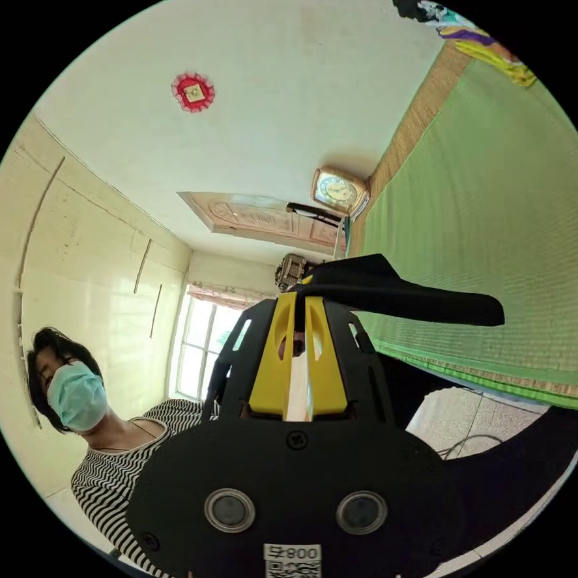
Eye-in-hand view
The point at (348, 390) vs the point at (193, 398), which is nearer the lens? the point at (348, 390)
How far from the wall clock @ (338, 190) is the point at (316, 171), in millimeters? 201 millimetres
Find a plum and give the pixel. plum not found
